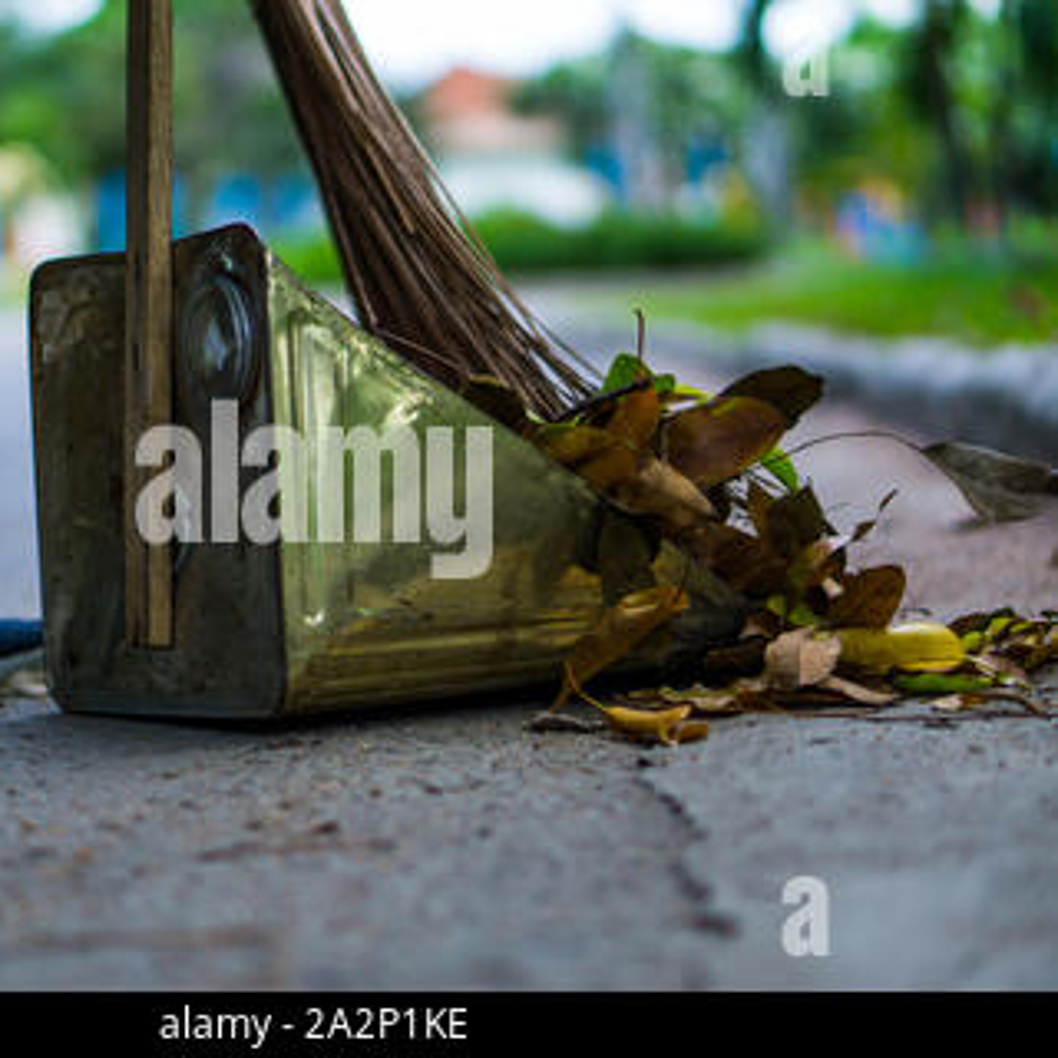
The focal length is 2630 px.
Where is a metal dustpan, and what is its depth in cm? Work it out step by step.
Pixel: (302, 586)
Opposite edges: (38, 408), (719, 639)
Size in the image = √((719 − 38)² + (639 − 408)²) = 719 px
Actual size ≈ 42.1 cm
Depth = focal length × actual size / size in the image = 2630 × 42.1 / 719 = 154.0 cm
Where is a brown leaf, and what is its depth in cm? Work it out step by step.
Pixel: (619, 633)
Opposite edges: (553, 705), (679, 590)
Size in the image = √((679 − 553)² + (705 − 590)²) = 171 px
Actual size ≈ 10.0 cm
Depth = focal length × actual size / size in the image = 2630 × 10.0 / 171 = 153.8 cm
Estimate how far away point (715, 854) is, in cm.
128.6
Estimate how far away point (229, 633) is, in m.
1.53
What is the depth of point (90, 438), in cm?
160.9
